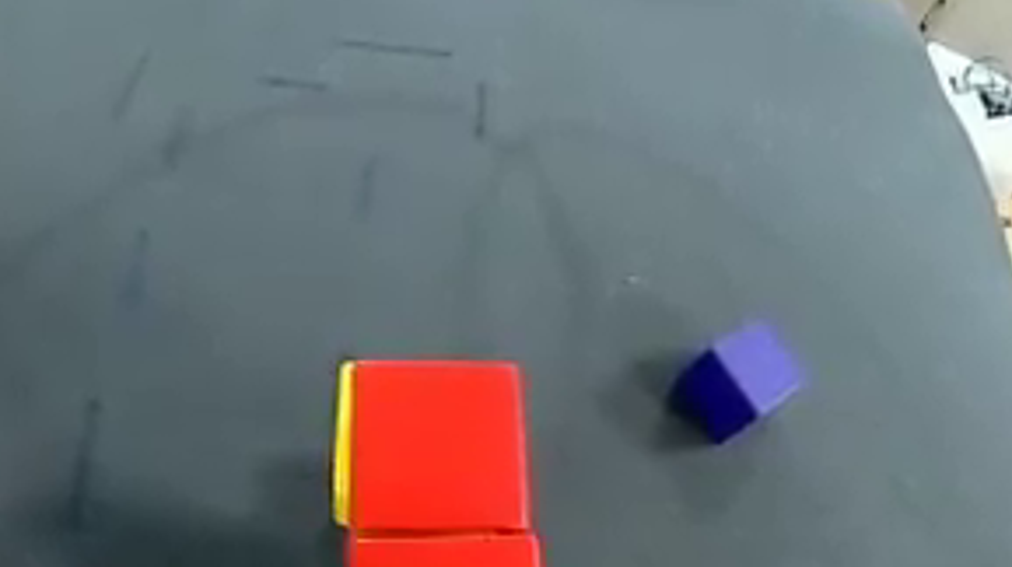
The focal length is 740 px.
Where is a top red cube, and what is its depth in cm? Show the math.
Position in the image: (439, 463)
Edge pixels: (351, 448), (523, 448)
Size in the image = 523 - 351 = 172 px
True size ~ 2.8 cm
Depth = focal length * true size / size in the image = 740 * 2.8 / 172 = 12.0 cm
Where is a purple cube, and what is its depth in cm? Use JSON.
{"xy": [744, 376], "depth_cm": 24.8}
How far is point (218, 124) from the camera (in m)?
0.302
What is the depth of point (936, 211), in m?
0.359
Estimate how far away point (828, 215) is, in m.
0.338
